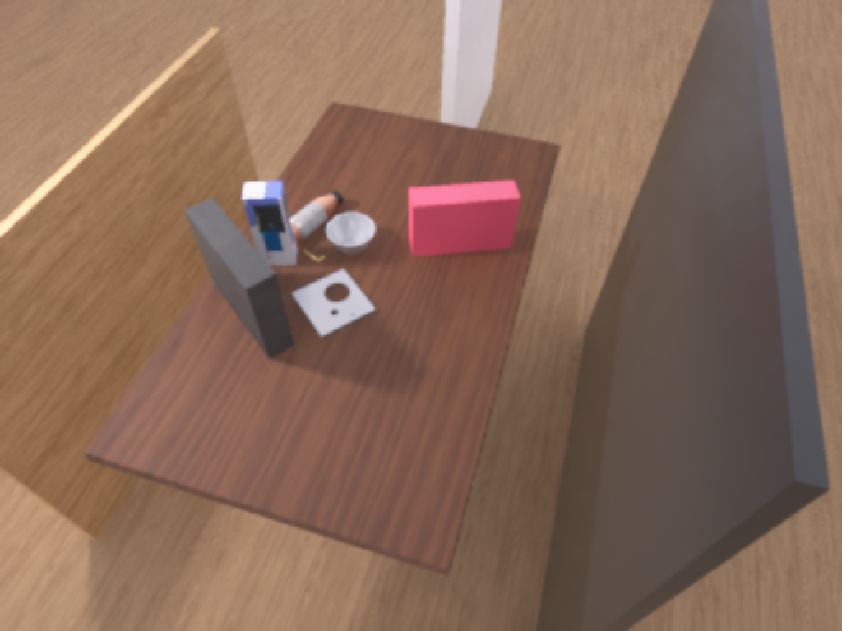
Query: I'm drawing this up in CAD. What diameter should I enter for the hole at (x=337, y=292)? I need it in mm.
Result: 46 mm.
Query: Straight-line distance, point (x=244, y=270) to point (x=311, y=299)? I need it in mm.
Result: 200 mm.
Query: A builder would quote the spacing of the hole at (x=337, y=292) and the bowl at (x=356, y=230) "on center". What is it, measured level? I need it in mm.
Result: 125 mm.
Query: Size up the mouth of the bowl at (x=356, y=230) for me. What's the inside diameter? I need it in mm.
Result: 84 mm.
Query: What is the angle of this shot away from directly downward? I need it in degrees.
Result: 38°.
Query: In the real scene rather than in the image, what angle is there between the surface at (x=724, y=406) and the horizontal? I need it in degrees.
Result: 90°.
